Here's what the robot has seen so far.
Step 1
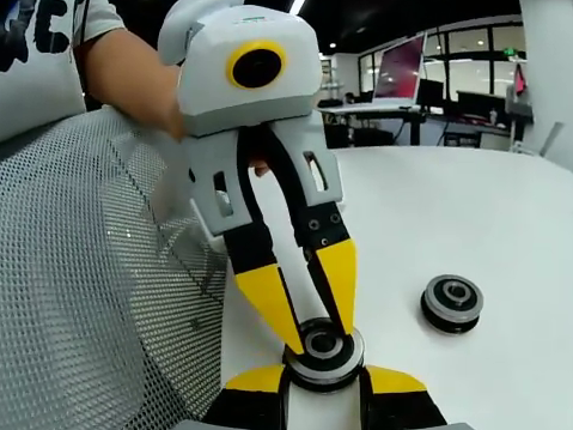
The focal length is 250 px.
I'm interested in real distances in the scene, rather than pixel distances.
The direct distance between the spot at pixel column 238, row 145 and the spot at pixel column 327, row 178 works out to five centimetres.
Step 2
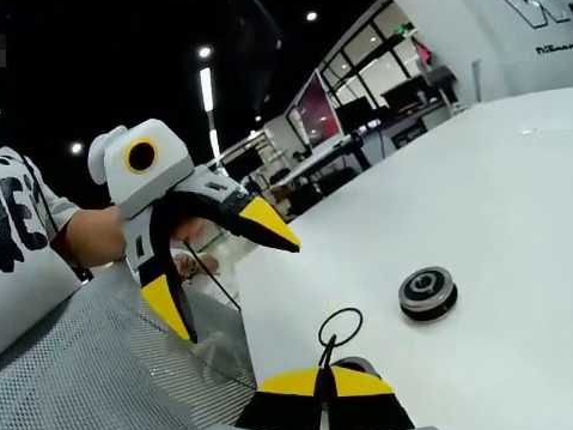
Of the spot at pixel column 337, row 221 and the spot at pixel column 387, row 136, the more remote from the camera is the spot at pixel column 387, row 136.
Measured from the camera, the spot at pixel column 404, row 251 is twenty-four centimetres away.
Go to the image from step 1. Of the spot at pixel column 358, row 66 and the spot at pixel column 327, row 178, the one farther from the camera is the spot at pixel column 358, row 66.
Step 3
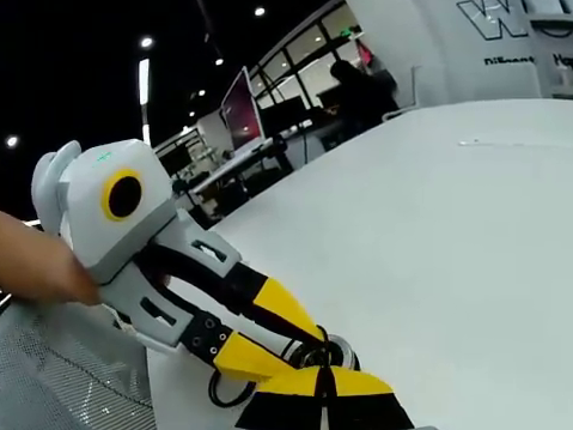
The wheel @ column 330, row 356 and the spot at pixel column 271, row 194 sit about fifty-one centimetres from each other.
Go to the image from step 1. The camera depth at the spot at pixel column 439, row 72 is two hundred ninety-six centimetres.
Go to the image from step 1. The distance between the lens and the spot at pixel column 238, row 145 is thirteen centimetres.
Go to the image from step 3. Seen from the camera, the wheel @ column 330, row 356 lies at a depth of twelve centimetres.
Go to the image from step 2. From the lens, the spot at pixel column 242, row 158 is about three hundred forty-six centimetres away.
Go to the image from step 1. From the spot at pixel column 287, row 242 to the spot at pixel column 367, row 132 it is two hundred sixty-two centimetres.
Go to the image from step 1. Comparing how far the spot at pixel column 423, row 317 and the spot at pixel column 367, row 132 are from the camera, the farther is the spot at pixel column 367, row 132.
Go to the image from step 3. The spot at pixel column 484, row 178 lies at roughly twenty-three centimetres from the camera.
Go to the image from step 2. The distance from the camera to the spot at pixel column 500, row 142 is thirty-two centimetres.
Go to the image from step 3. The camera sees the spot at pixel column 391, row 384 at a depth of ten centimetres.
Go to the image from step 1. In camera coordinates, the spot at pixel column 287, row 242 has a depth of twenty-four centimetres.
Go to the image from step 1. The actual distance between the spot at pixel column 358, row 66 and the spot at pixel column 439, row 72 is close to one hundred ninety-eight centimetres.
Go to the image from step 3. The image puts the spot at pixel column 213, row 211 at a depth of three hundred fifty-one centimetres.
